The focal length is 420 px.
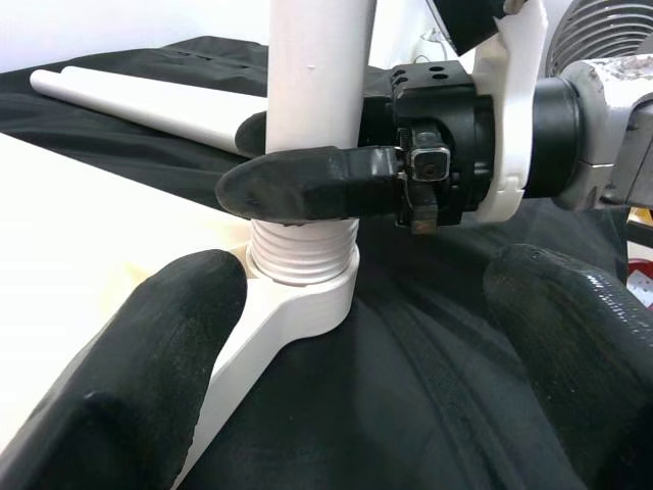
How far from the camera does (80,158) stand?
0.28 m

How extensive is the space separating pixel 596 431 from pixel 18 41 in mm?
544

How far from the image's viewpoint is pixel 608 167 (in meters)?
0.14

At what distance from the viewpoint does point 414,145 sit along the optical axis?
12.9 centimetres

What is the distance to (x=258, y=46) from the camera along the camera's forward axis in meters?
0.55

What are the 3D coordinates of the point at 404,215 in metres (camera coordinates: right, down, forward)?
(0.024, -0.009, 0.141)

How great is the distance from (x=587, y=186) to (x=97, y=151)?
0.30 m

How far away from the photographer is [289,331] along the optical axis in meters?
0.17

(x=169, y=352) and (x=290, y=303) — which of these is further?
(x=290, y=303)

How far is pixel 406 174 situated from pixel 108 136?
0.25 m

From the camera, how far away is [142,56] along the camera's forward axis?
452 millimetres

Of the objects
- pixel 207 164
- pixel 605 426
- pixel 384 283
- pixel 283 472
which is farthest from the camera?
pixel 207 164

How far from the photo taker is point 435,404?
16.2 centimetres

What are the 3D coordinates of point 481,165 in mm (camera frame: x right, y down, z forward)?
(50, -26, 139)

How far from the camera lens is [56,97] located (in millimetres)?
345

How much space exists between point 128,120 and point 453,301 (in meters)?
0.28

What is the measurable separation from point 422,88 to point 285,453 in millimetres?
137

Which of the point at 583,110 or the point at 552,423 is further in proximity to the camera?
the point at 583,110

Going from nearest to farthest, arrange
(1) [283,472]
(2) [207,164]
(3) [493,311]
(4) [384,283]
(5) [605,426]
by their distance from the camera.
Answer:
(5) [605,426], (3) [493,311], (1) [283,472], (4) [384,283], (2) [207,164]

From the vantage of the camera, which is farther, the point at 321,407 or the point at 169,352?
the point at 321,407

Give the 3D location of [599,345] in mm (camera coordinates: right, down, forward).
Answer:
(41, 16, 63)

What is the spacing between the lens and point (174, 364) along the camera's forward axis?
64 mm

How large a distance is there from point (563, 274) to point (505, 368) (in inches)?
4.74
